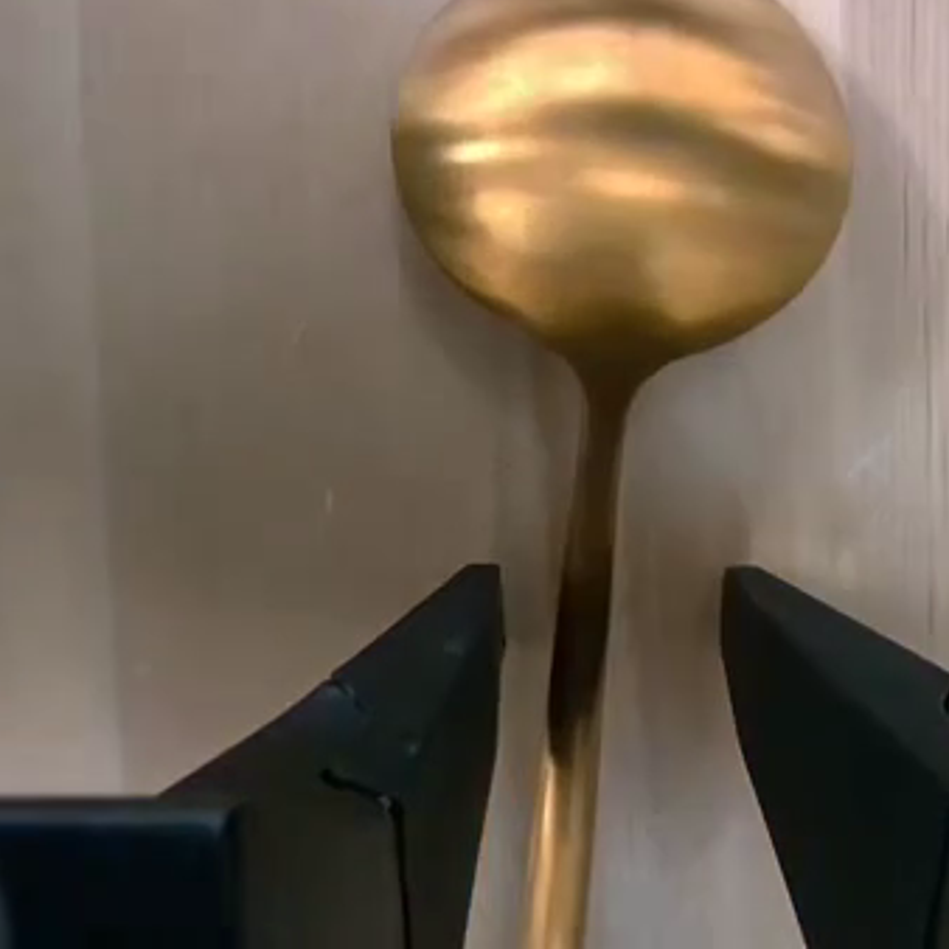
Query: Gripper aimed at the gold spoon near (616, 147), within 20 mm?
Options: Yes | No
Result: No
